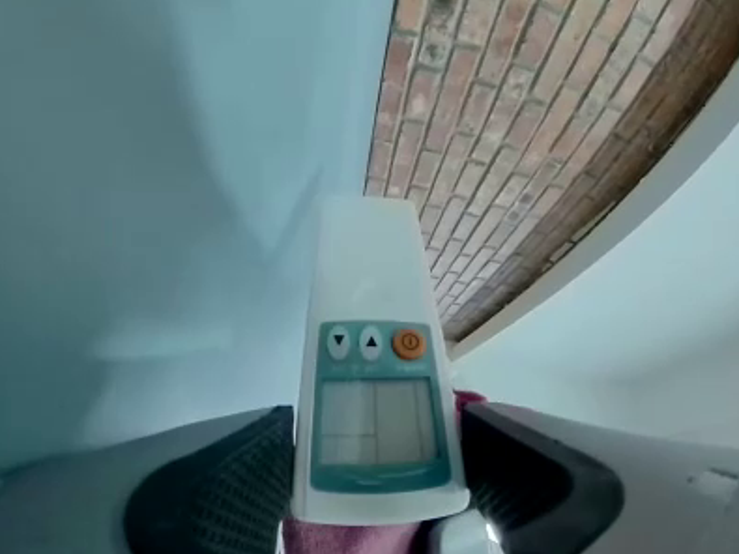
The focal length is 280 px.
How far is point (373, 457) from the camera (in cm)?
7.7
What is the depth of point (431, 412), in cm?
8.6
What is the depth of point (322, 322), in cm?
9.9
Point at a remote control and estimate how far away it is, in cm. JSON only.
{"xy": [371, 377], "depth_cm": 9.1}
